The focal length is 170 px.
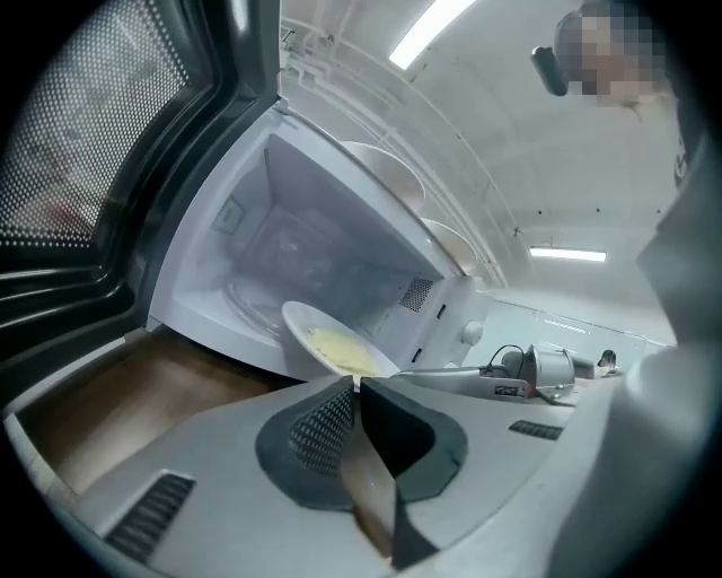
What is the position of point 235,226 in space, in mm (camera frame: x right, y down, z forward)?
(-227, -113, 258)

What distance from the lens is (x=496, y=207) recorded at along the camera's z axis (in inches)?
94.48

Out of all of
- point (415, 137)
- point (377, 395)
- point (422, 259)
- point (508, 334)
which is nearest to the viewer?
point (377, 395)

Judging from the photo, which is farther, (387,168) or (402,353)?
(402,353)

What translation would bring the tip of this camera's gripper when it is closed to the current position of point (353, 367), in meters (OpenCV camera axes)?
(-0.015, 0.021, 0.041)

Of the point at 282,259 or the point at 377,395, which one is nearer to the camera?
the point at 377,395

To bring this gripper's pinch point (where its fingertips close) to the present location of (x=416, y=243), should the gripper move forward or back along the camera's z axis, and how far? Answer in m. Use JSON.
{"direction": "forward", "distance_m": 0.091}

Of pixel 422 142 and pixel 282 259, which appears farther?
pixel 422 142

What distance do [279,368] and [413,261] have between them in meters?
0.224

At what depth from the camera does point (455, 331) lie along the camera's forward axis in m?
0.234

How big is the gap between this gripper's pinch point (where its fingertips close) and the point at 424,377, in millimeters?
44

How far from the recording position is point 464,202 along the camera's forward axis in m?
2.598

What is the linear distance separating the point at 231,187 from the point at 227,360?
0.574 feet

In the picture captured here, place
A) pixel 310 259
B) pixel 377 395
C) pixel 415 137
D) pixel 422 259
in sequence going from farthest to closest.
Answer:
pixel 415 137, pixel 310 259, pixel 422 259, pixel 377 395

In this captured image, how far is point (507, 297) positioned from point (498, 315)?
0.465 meters

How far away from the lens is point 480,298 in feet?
0.787

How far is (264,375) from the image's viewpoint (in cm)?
16.7

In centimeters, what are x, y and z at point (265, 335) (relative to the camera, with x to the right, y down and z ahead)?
(-10.0, 5.0, 16.3)

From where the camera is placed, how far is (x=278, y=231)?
0.356 metres

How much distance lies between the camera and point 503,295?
326.7 cm

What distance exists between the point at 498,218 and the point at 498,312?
205.9cm

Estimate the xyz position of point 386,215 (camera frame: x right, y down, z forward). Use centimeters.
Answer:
(2.8, -8.0, 17.7)

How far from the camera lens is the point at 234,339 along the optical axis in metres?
0.139

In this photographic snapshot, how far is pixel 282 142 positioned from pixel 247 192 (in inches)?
4.53

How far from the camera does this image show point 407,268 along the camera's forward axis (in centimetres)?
29.5

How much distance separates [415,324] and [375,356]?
0.089 metres

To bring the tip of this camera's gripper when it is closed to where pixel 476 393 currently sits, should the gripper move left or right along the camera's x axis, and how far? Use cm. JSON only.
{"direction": "right", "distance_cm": 7.3}
